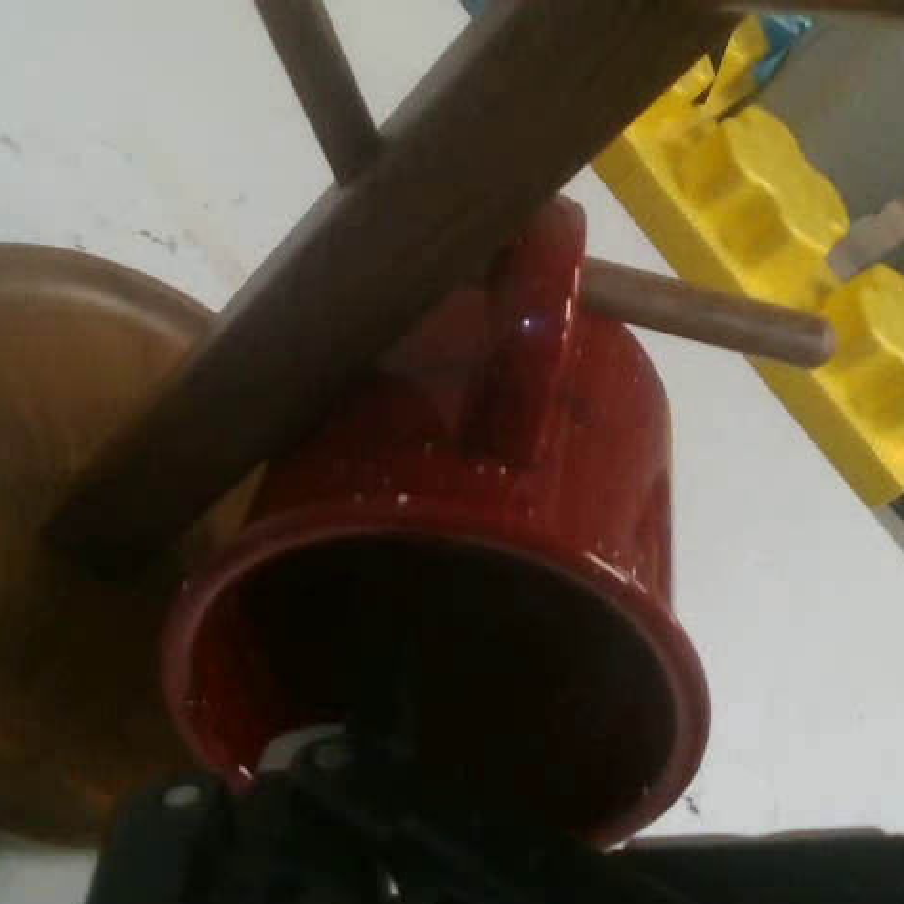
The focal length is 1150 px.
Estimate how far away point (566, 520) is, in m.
0.180
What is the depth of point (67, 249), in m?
0.290
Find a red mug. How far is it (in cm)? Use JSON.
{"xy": [526, 434], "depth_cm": 18.3}
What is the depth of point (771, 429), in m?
0.522
